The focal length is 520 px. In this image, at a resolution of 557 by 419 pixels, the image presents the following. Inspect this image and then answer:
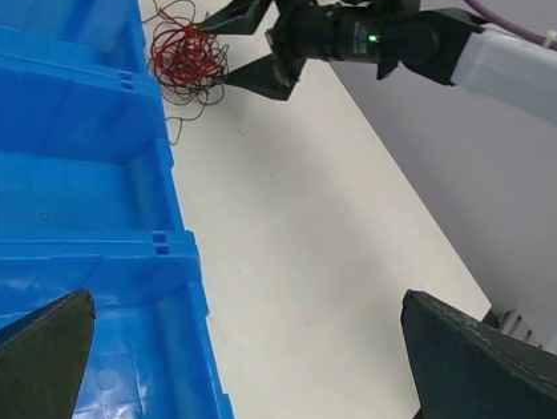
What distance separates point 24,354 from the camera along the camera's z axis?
10.0cm

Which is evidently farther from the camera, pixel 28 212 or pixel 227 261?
pixel 227 261

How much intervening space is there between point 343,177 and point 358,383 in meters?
0.300

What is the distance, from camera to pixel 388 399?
2.008 feet

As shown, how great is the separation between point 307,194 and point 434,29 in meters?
0.276

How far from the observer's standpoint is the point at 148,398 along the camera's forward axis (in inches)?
16.98

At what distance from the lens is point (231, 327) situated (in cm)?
52.3

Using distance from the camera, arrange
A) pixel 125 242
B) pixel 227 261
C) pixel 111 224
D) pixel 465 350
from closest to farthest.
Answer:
pixel 465 350 → pixel 125 242 → pixel 111 224 → pixel 227 261

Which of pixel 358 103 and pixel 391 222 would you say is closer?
pixel 391 222

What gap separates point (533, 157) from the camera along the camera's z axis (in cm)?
80.3

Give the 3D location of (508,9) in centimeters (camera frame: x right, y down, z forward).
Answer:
(32.5, -28.1, 76.9)

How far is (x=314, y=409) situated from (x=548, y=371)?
0.488m

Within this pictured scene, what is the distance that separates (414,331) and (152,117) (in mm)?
388

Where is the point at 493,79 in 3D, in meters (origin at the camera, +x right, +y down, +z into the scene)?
(0.190, -0.115, 0.478)

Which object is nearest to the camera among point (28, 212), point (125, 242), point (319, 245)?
point (125, 242)

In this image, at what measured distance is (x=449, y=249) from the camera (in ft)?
2.809

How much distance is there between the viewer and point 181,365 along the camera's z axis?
43.8 centimetres

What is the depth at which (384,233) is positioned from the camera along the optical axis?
76.4cm

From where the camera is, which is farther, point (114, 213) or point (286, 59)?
point (286, 59)

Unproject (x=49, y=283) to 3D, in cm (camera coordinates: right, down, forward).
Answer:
(-16.5, 5.4, 36.5)

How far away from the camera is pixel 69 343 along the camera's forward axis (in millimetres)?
125

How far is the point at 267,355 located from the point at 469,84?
1.071 feet

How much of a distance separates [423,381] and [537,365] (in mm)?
43
